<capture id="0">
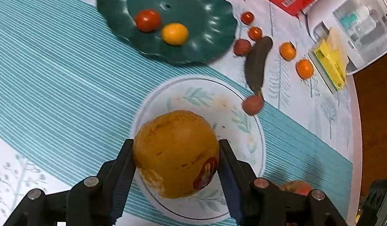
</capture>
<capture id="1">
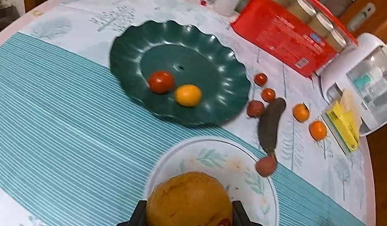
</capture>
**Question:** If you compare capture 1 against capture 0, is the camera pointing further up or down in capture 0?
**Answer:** Down.

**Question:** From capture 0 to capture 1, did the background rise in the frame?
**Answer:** No.

